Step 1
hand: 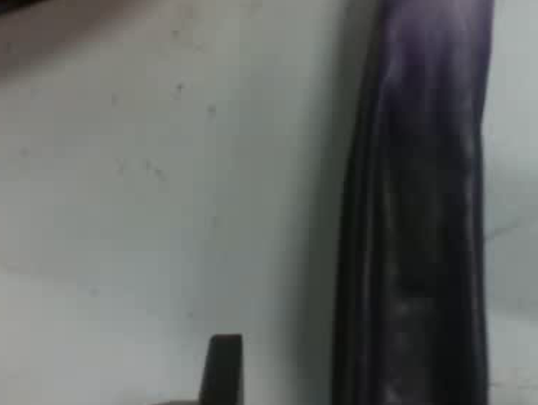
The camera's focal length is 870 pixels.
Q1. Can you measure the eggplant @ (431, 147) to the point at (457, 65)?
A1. ~2.1 centimeters

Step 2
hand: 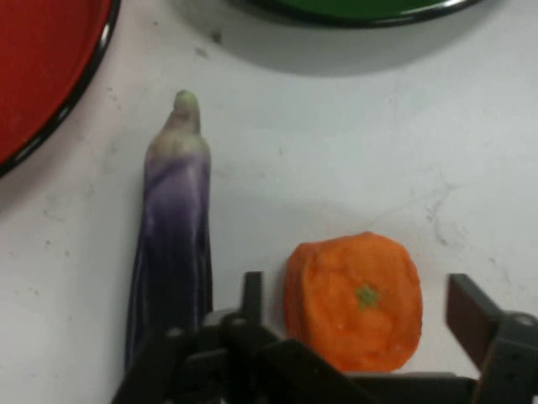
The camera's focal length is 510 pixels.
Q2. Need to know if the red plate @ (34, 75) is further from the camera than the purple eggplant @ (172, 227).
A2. yes

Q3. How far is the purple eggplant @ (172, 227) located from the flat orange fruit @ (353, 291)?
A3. ~7.9 centimeters

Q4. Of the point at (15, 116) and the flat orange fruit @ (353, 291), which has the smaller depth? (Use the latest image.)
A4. the flat orange fruit @ (353, 291)

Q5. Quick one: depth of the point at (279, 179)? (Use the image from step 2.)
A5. ~24.7 centimeters

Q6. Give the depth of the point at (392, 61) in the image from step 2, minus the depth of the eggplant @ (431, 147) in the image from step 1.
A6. 5.1 centimeters

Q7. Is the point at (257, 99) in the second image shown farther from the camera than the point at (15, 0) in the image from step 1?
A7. yes

